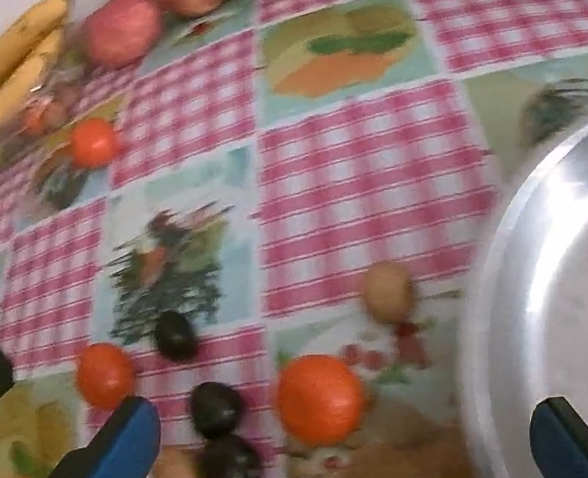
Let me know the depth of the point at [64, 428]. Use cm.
24.2cm
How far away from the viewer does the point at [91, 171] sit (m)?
0.346m
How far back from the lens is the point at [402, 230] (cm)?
21.6cm
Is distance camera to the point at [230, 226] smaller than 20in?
yes
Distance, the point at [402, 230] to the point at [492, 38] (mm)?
148mm
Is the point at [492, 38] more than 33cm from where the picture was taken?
no
